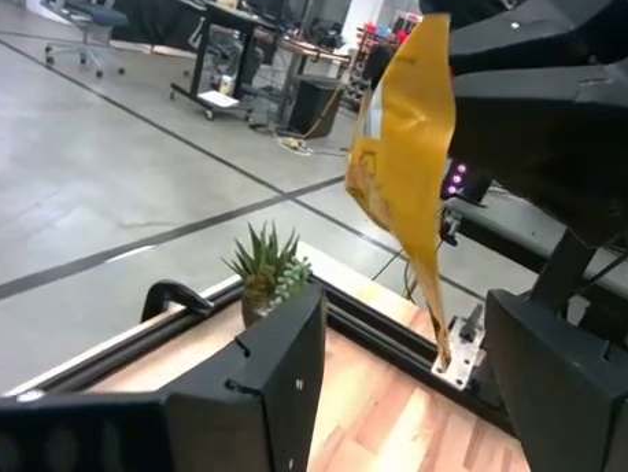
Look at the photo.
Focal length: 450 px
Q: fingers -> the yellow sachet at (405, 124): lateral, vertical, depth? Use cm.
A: Left by 0.3 centimetres, up by 4.5 centimetres and back by 0.5 centimetres
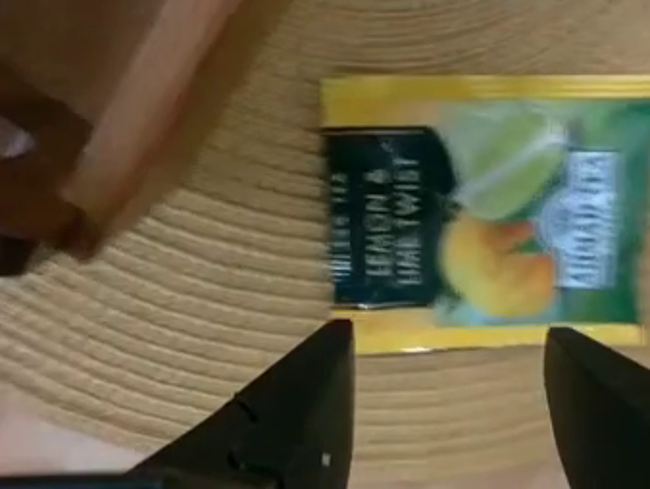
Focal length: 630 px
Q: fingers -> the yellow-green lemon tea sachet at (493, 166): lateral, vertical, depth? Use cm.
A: Right by 1.0 centimetres, up by 2.3 centimetres and forward by 4.2 centimetres
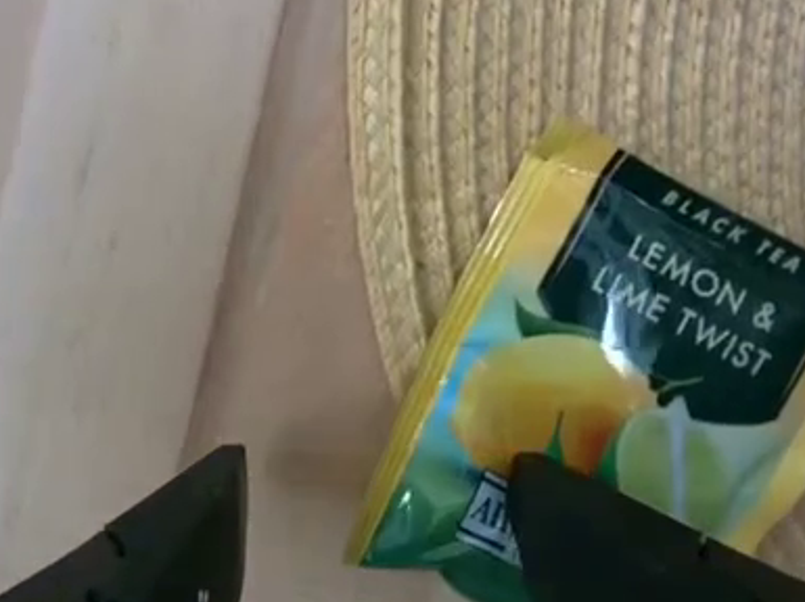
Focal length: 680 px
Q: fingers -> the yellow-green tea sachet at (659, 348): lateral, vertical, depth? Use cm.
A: Right by 3.8 centimetres, up by 2.4 centimetres and back by 0.4 centimetres
